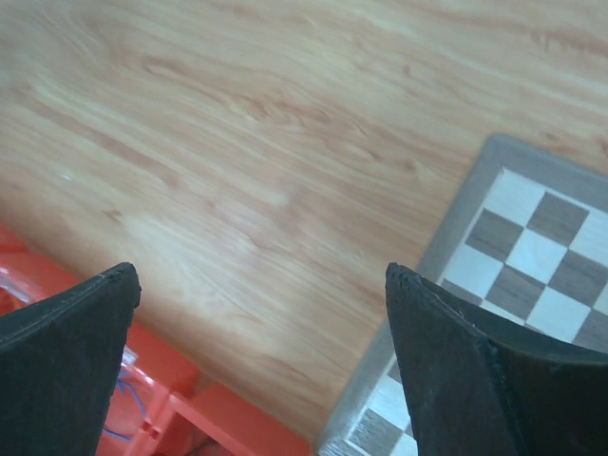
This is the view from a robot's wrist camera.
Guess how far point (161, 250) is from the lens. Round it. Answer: 39 centimetres
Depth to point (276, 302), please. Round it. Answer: 37 centimetres
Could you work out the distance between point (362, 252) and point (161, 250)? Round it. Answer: 19 centimetres
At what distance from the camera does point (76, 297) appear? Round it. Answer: 10 centimetres
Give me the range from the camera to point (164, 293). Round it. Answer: 39 centimetres
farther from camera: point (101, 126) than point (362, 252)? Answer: yes
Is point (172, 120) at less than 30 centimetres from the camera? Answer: no
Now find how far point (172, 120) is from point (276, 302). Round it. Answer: 21 centimetres
